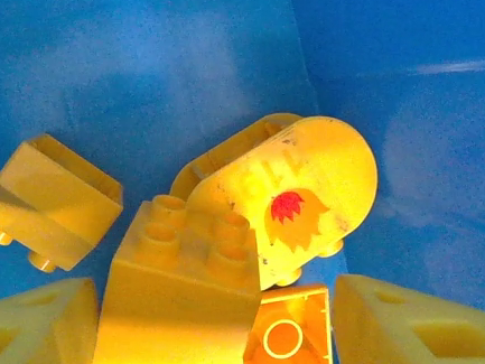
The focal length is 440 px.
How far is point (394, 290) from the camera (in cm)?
8.0
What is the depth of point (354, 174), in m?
0.129
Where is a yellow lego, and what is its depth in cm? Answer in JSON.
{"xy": [50, 202], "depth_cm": 11.5}
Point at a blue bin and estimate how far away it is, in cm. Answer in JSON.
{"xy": [130, 12], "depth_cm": 14.5}
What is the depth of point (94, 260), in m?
0.148
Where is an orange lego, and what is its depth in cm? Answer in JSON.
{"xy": [183, 297], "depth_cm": 8.9}
